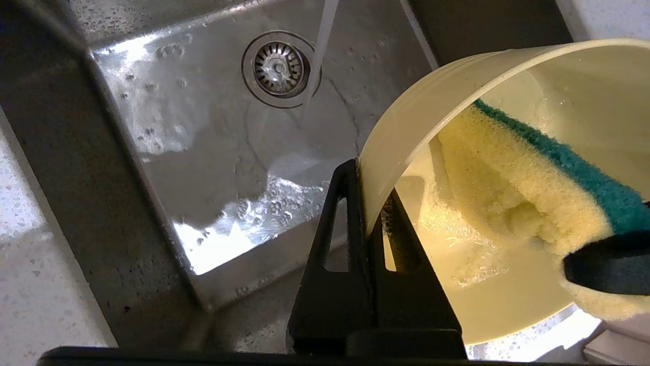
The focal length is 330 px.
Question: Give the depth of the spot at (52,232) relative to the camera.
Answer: 21.8 cm

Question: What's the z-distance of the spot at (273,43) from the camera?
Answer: 48.6 cm

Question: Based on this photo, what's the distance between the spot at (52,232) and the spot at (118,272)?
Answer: 7.5 cm

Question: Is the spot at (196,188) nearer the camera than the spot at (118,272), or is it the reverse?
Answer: The spot at (118,272)

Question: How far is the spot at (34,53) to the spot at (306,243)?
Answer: 35.5 cm

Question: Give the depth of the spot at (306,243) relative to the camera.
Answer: 46.3 cm

